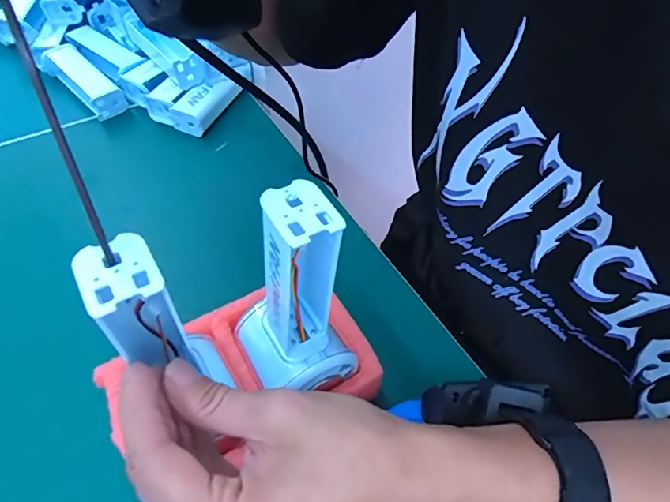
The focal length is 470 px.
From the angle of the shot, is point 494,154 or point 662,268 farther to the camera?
point 494,154

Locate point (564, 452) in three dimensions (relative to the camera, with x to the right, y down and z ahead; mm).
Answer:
(97, 85, 196)

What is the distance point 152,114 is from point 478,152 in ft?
1.114

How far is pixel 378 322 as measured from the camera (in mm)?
345

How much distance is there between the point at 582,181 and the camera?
0.814 ft

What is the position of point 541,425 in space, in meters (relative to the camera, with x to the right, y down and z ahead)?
(0.093, 0.079, 0.210)

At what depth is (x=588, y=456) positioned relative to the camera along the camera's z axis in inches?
7.78

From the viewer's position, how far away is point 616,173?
230 millimetres

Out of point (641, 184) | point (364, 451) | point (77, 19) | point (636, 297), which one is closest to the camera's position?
point (364, 451)

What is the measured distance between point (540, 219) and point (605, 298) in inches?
2.27

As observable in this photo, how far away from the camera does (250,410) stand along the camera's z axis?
179mm

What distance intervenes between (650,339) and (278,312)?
0.212 m

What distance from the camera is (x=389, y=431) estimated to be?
0.179m

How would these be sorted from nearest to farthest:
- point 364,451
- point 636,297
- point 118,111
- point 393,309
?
1. point 364,451
2. point 636,297
3. point 393,309
4. point 118,111

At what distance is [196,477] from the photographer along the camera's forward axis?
0.513 feet

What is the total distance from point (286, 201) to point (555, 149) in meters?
0.154

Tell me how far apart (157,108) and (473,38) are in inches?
13.08

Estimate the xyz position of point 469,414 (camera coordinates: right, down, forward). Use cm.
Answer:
(7.1, 8.6, 24.6)

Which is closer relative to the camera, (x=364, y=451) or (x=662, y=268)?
(x=364, y=451)

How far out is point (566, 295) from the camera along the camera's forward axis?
29.4 centimetres

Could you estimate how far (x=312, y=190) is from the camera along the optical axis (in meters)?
0.194

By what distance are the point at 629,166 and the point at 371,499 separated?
0.191 metres

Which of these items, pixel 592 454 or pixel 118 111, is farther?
pixel 118 111
